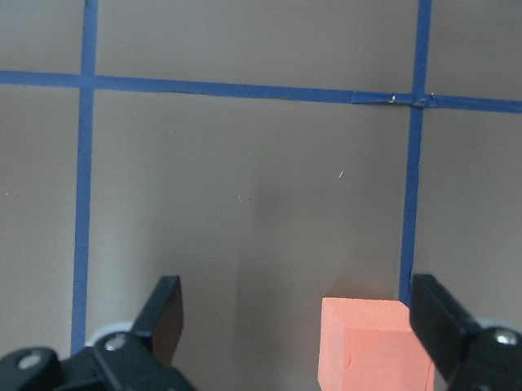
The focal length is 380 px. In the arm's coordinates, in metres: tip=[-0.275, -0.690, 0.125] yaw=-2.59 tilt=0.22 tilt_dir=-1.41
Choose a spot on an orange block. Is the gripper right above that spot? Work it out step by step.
Orange block: at (372, 352)
Where the gripper would land: (273, 246)
Offset right in the picture ≈ 0.054 m
Offset up in the picture ≈ -0.055 m
Picture right, in the arm's axes = (cos(yaw), sin(yaw)) = (cos(-2.59), sin(-2.59)) = (-0.852, -0.524)
Picture up, in the arm's axes = (-sin(yaw), cos(yaw)) = (0.524, -0.852)
Move = offset right × picture right + offset up × picture up = 0.054 × (-0.852, -0.524) + (-0.055) × (0.524, -0.852) = (-0.075, 0.019) m
Goal = tip + move = (-0.275, -0.690) + (-0.075, 0.019) = (-0.350, -0.671) m
Distance to move = √((-0.075)² + 0.019²) = 0.077 m
Lined up (within 0.02 m)? 0.077 ≥ 0.02, so no
